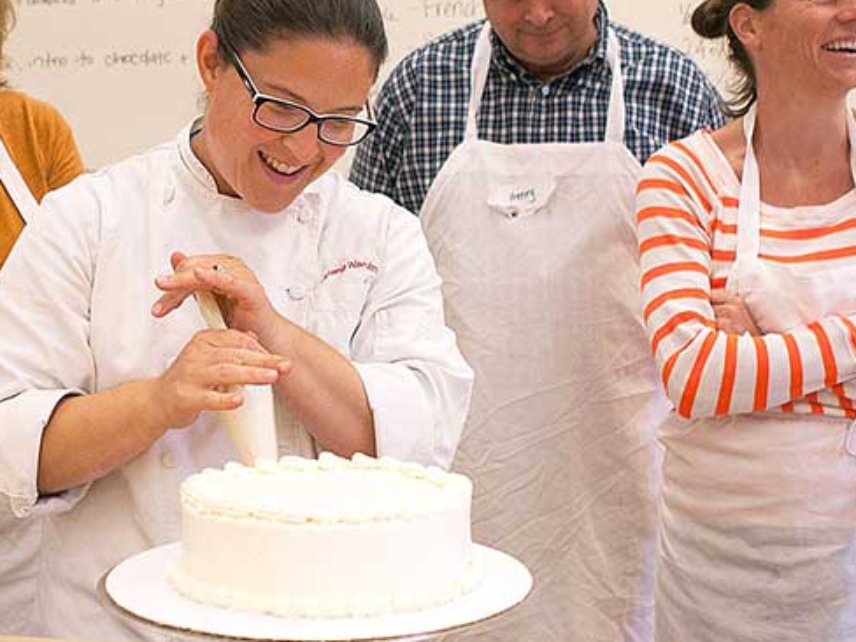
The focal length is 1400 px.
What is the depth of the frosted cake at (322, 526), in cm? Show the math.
Endpoints: (179, 542), (473, 542)
True size: about 24.8 cm
Size in pixels = 473 - 179 = 294 px
Distance = focal length * true size / size in pixels = 1400 * 24.8 / 294 = 118.1 cm
